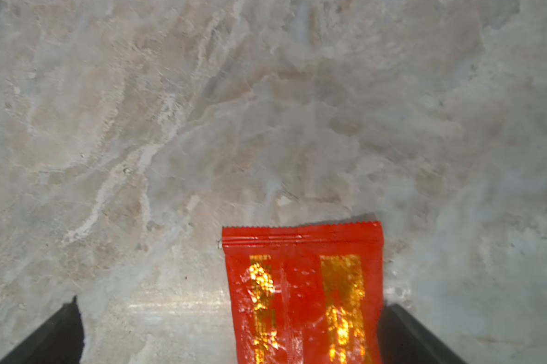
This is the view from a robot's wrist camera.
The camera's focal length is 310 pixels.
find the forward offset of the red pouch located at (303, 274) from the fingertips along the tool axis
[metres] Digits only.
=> 0.055
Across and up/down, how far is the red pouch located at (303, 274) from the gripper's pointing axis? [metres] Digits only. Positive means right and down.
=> 0.039, 0.042
